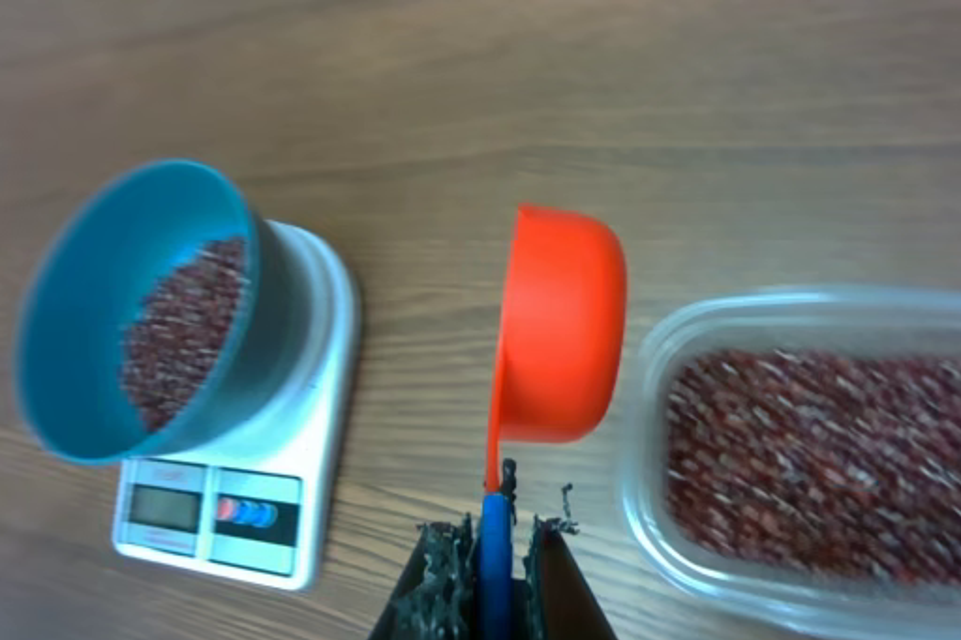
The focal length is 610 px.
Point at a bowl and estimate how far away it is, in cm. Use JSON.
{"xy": [169, 207], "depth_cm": 36.9}
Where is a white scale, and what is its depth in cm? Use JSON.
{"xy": [224, 503], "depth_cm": 36.5}
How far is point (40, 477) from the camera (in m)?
0.455
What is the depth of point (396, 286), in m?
0.391
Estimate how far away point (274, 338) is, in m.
0.317
